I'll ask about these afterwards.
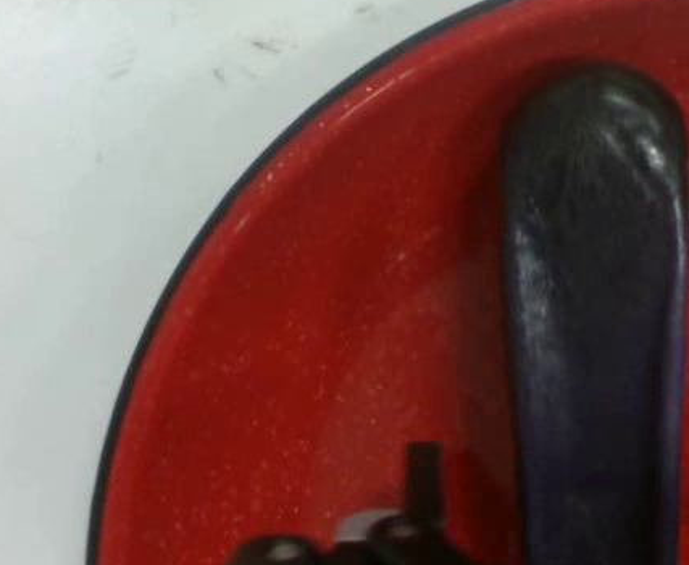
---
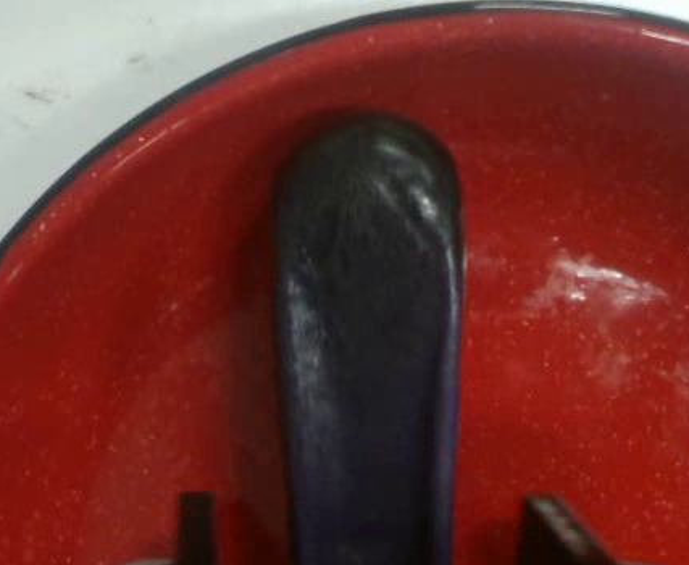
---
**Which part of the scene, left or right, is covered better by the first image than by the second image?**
Left

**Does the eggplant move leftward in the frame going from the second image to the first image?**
No

